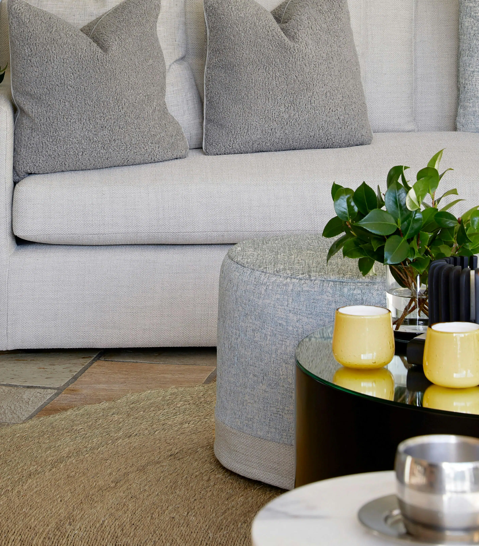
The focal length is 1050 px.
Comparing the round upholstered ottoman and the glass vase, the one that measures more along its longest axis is the round upholstered ottoman.
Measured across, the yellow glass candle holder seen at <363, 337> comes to 0.10 m.
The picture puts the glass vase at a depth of 1.87 m.
